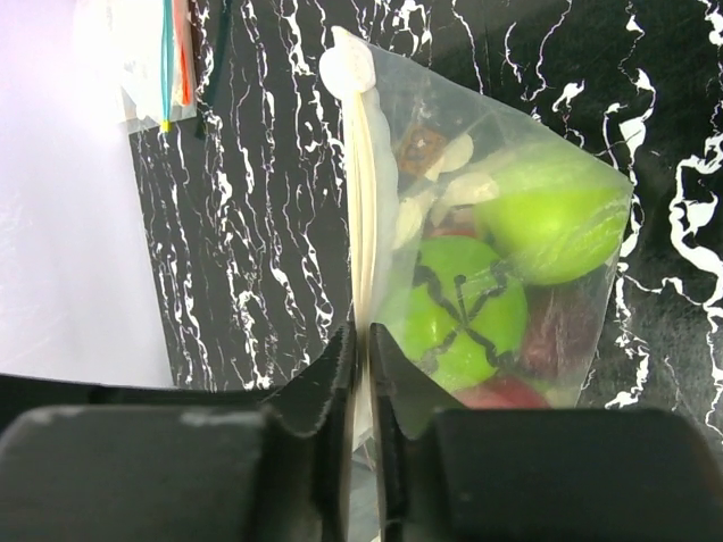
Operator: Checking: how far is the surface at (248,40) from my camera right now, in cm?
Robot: 48.6 centimeters.
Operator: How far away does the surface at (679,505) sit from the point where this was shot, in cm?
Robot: 2.9 centimeters.
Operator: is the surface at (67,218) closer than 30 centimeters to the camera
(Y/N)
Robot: N.
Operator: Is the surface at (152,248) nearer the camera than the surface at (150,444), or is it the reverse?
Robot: The surface at (150,444).
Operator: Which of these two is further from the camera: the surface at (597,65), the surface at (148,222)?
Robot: The surface at (148,222).
